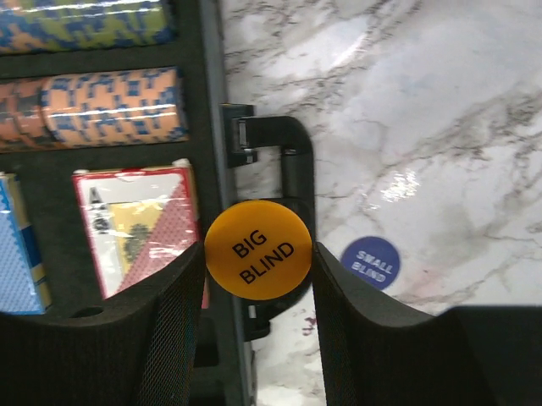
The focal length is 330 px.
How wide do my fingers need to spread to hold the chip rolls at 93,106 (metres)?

0.037 m.

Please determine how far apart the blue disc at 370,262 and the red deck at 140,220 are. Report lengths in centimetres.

17.3 cm.

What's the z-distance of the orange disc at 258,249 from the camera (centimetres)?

14.7 cm.

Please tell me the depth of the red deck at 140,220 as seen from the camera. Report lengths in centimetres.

19.3 cm.

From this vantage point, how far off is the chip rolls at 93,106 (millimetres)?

167 mm.

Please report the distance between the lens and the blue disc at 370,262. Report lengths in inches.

10.3 in.

